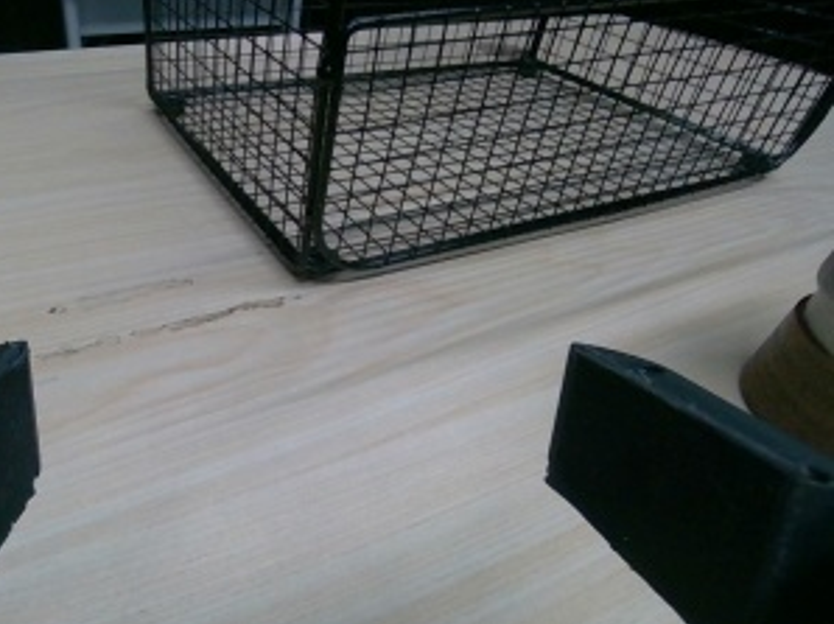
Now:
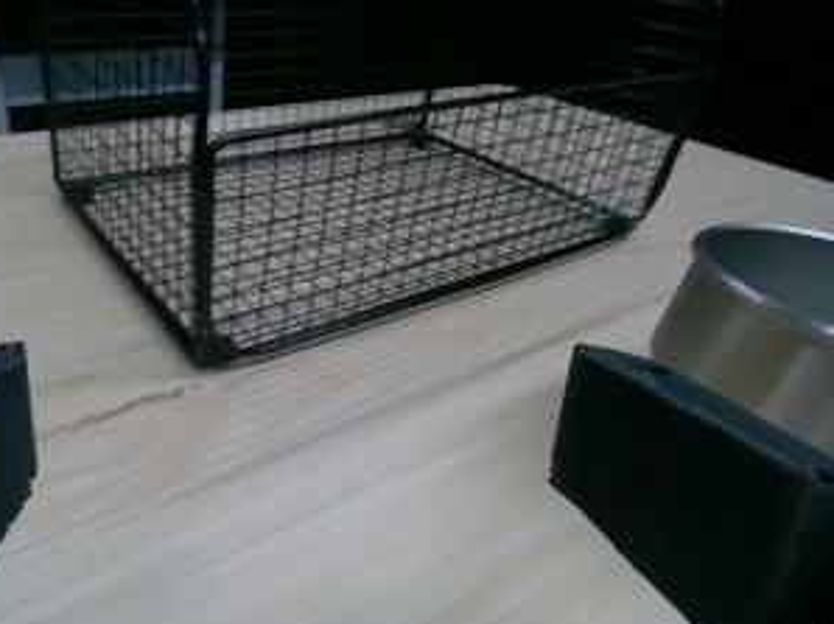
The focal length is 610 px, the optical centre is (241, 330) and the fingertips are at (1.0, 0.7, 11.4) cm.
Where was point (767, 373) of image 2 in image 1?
out of view
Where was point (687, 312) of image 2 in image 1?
out of view
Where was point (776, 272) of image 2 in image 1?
out of view
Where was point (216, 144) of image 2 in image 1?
[350, 26]
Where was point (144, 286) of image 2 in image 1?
[243, 197]
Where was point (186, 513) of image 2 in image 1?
[290, 417]
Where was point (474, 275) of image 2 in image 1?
[594, 206]
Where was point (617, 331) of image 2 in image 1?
[754, 273]
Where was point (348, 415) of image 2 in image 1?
[457, 336]
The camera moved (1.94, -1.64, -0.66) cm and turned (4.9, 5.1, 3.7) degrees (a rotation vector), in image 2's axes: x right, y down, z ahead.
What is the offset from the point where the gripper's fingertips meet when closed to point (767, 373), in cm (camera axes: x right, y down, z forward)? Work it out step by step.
Match in image 1: out of view, so can't triangulate
Depth ≈ 16.7 cm
Right of the camera ≈ 14.6 cm
Down from the camera ≈ 1.2 cm
From the fingertips = (right, down, depth) - fingertips = (14.6, 1.2, 16.7) - (1.0, 0.7, 11.4) = (13.6, 0.5, 5.3) cm
Between the fingers? no
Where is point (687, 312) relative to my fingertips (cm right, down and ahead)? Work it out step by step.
Match in image 1: out of view, so can't triangulate
Depth ≈ 18.8 cm
Right of the camera ≈ 13.9 cm
Down from the camera ≈ -0.6 cm
From the fingertips = (right, down, depth) - fingertips = (13.9, -0.6, 18.8) - (1.0, 0.7, 11.4) = (12.9, -1.3, 7.4) cm
Between the fingers? no
